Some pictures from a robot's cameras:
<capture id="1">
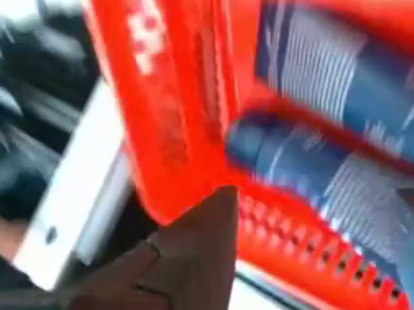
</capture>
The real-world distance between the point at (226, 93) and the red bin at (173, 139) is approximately 28 millimeters.
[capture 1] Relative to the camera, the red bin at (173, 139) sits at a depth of 177 millimeters.
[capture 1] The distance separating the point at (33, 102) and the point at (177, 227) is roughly 272 millimeters.
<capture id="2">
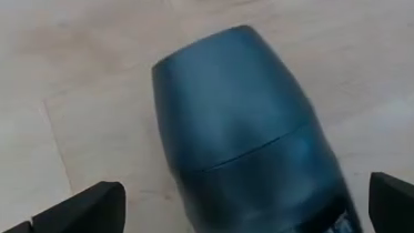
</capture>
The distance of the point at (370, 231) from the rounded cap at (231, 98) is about 75 millimeters.
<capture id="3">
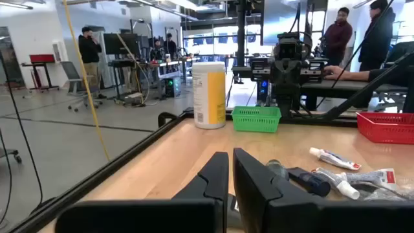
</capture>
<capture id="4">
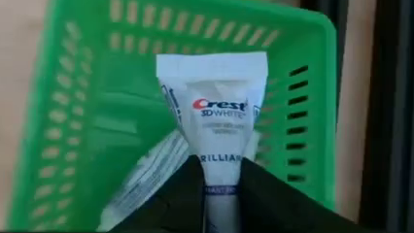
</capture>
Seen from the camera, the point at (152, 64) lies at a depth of 171 millimeters.
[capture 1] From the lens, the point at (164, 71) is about 160 millimeters away.
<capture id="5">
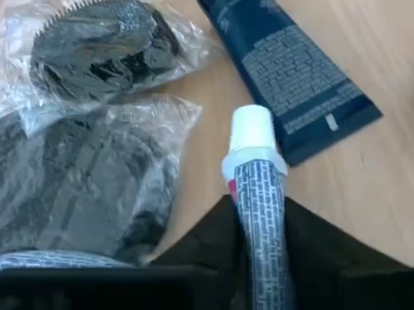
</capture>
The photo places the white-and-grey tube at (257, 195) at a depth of 82 millimeters.
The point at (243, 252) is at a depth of 81 millimeters.
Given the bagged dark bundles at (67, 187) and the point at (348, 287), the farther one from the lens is the bagged dark bundles at (67, 187).
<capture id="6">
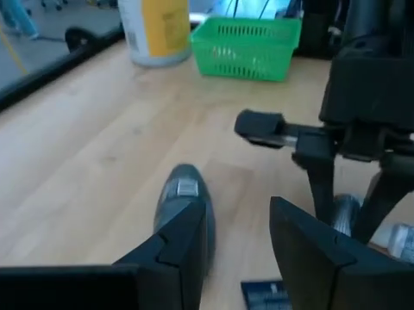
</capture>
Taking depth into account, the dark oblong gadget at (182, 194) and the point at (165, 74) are 286 millimeters apart.
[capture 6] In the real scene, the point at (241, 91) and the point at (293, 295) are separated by 335 millimeters, point to point.
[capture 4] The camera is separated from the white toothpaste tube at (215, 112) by 96 millimeters.
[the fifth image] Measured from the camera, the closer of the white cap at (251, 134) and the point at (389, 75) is the white cap at (251, 134).
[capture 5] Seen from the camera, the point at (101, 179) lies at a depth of 110 millimeters.
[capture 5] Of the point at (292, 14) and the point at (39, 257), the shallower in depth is the point at (39, 257).
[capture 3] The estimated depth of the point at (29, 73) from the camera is 5628 millimeters.
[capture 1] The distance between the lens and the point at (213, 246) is 80 millimeters.
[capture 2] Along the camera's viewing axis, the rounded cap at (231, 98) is 81 millimeters out.
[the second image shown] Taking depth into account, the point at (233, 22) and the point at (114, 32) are 44 millimeters apart.
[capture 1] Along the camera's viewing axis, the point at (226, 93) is 180 millimeters out.
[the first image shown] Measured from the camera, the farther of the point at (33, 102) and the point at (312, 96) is the point at (33, 102).
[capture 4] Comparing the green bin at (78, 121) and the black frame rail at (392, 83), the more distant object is the black frame rail.
